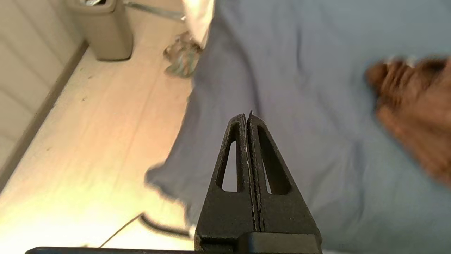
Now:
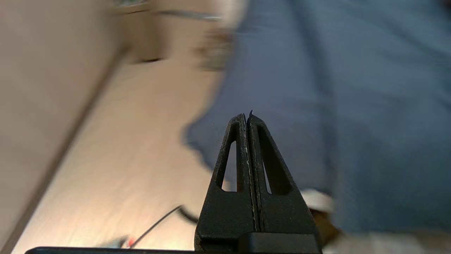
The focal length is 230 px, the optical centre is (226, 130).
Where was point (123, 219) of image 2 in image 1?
[84, 227]
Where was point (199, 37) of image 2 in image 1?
[167, 37]
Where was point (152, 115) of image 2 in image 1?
[116, 120]
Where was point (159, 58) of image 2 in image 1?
[124, 58]
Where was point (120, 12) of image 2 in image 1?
[82, 12]
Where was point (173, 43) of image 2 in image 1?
[140, 41]
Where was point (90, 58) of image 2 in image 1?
[46, 56]
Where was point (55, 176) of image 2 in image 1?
[7, 182]
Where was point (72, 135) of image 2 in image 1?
[26, 138]
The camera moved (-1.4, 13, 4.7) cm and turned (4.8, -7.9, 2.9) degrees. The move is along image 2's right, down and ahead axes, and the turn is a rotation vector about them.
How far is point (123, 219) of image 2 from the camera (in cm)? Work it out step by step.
In image 1: (84, 227)
Lens distortion: small
Corrected for the turn = (84, 227) rotated by (-4.8, 7.9, -2.9) degrees = (125, 249)
Shift in y = 249 − 219 = 30 px
Pixels from centre = 249 − 130 = 119 px
Depth = (focal length × move down − pixels from centre × move ahead) / shift = (230 × 13 − 119 × 4.7) / 30 = (2990 − 559.3) / 30 = 2430.7 / 30 = 81.0 cm
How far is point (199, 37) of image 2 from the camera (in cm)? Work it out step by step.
In image 1: (167, 37)
Lens distortion: small
Corrected for the turn = (167, 37) rotated by (-4.8, 7.9, -2.9) degrees = (197, 63)
Shift in y = 63 − 37 = 26 px
Pixels from centre = 63 − 130 = -67 px
Depth = (focal length × move down − pixels from centre × move ahead) / shift = (230 × 13 − (-67) × 4.7) / 26 = (2990 − (-314.9)) / 26 = 3304.9 / 26 = 127.1 cm
